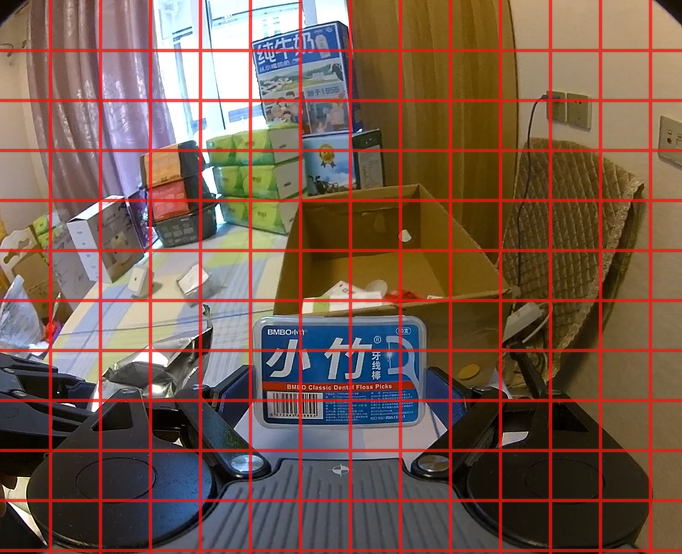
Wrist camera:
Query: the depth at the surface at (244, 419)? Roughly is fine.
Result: 13 in or so.
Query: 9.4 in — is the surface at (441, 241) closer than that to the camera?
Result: No
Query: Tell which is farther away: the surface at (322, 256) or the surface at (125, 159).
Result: The surface at (125, 159) lies farther out.
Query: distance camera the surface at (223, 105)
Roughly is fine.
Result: It's roughly 60 in from the lens.
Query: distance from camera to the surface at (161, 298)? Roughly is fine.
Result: The camera is 23 in from the surface at (161, 298).
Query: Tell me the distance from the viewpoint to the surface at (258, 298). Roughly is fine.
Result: Approximately 21 in.
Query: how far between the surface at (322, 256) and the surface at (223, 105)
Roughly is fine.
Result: About 60 in apart.
